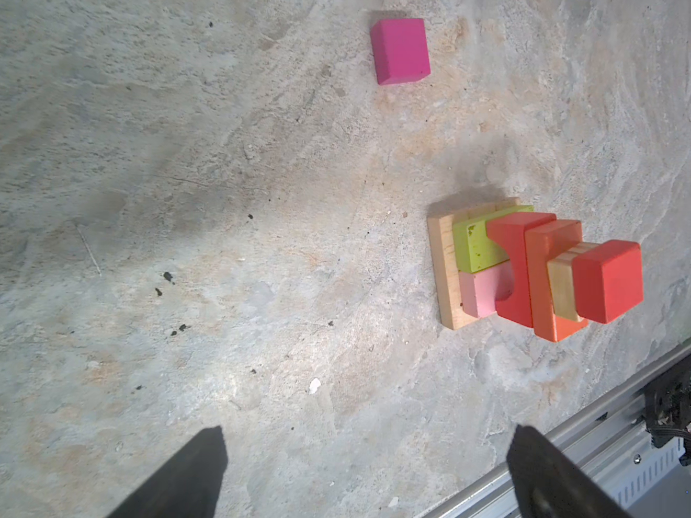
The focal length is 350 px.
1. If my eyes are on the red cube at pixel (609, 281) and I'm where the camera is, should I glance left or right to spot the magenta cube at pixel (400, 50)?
Left.
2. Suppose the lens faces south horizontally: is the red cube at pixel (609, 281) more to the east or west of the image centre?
West.
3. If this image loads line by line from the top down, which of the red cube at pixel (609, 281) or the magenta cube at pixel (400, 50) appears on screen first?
The magenta cube.
